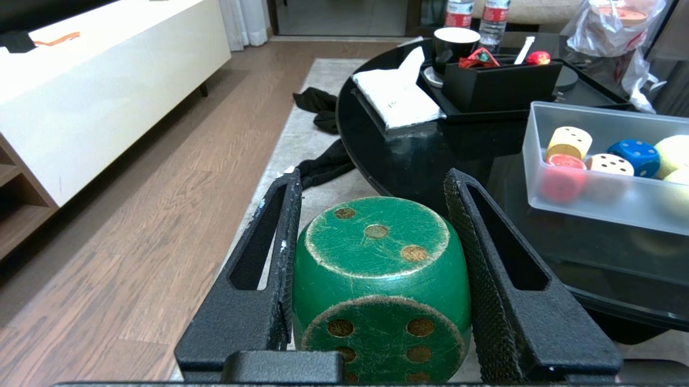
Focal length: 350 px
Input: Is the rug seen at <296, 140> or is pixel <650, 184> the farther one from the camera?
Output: The rug seen at <296, 140>.
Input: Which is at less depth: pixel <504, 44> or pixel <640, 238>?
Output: Pixel <640, 238>.
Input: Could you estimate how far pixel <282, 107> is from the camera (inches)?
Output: 64.6 in.
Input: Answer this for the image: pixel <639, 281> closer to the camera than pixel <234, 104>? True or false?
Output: True.
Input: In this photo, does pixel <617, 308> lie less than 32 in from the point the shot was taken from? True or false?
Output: True.
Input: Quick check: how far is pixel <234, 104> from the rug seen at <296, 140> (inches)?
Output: 18.3 in.
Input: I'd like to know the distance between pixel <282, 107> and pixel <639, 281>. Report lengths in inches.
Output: 58.5 in.
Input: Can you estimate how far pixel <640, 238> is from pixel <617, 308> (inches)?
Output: 4.8 in.
